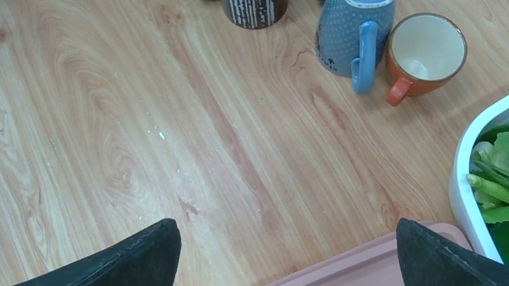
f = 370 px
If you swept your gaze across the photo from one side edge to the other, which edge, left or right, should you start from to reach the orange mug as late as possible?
left
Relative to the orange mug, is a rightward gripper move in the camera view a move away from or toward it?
toward
